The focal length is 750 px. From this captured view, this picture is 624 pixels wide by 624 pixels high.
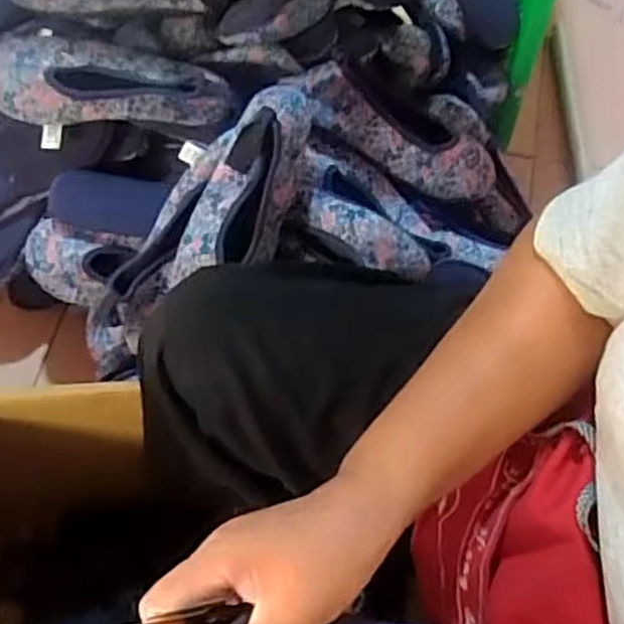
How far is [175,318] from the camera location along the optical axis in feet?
1.674

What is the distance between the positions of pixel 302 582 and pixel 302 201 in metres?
0.534

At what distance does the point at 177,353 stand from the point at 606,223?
280 mm

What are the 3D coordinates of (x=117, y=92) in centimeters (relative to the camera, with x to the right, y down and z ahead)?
(-21.0, -23.8, 82.0)

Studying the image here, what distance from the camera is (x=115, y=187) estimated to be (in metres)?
0.869

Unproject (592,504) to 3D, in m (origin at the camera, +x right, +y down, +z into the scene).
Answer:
(0.148, 0.102, 0.393)

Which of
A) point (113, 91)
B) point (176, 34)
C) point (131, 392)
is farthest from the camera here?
point (176, 34)

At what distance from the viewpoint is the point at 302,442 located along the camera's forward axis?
0.497 m

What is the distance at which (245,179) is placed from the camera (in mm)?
755

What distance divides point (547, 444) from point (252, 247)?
1.404 feet

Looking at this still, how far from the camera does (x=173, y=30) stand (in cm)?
91.4

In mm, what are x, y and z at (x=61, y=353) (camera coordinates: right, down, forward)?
(-332, 56, 1017)

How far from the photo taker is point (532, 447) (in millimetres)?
450

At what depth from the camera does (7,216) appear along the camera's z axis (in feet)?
2.965

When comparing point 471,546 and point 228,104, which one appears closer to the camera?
point 471,546

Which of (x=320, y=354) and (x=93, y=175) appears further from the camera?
(x=93, y=175)

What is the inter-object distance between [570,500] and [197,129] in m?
0.620

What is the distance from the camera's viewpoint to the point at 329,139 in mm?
839

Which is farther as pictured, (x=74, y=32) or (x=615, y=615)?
(x=74, y=32)

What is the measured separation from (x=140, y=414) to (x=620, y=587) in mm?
447

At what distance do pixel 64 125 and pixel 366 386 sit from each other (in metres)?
0.519

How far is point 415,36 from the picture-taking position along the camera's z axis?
0.914m

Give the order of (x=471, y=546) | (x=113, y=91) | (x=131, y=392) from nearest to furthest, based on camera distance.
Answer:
(x=471, y=546), (x=131, y=392), (x=113, y=91)
